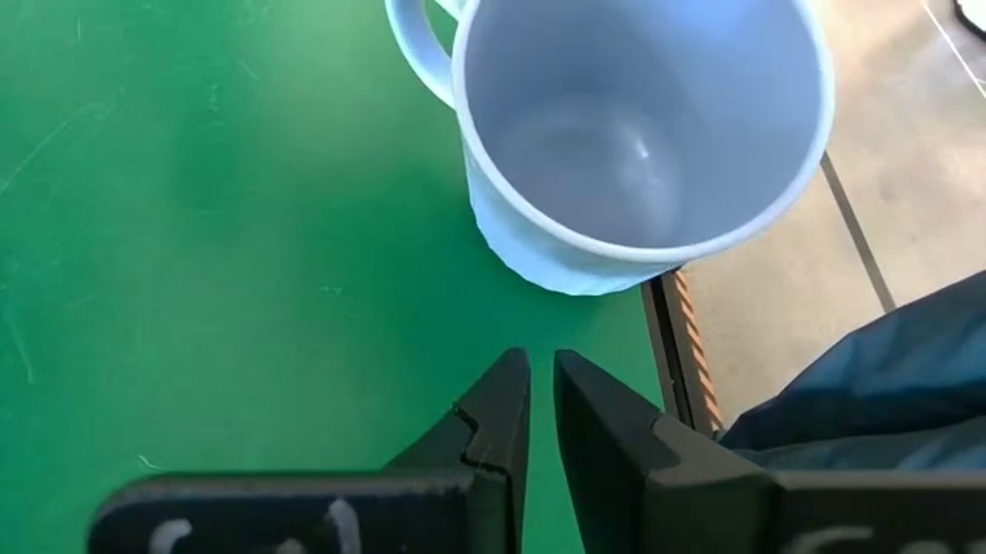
Operator: How far forward of the tool tip is the mug at (x=632, y=140), along the tool axis?
(1) 74 mm
(2) 232 mm
(3) 109 mm
(4) 159 mm
Robot: (1)
Operator: camera view, up or down, to get the fingers pointed at the mug at (x=632, y=140)
(1) up
(2) down
Robot: (1)
Operator: Relative to the gripper, how far over to the left or right is the mug at (x=632, y=140)?
(1) left by 34 mm
(2) right by 34 mm
Robot: (2)
